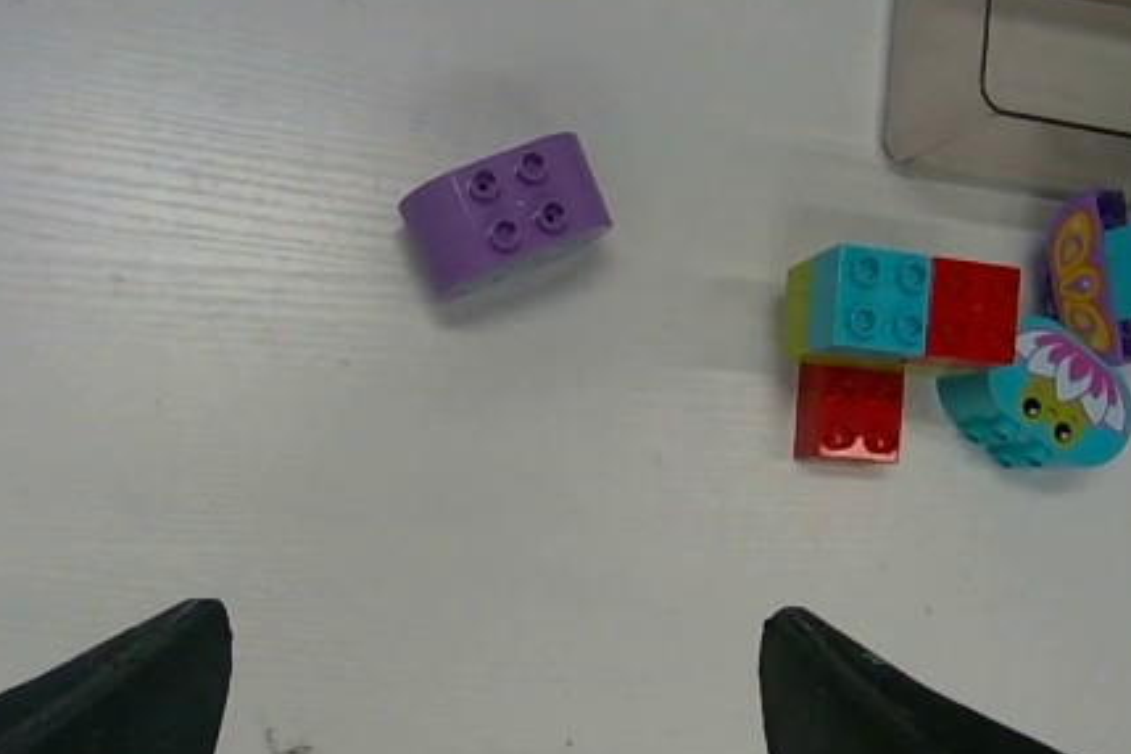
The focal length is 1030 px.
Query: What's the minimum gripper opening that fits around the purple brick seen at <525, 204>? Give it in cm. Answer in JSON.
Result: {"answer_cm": 3.3}
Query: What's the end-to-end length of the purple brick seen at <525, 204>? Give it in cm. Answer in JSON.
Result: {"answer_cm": 5.9}
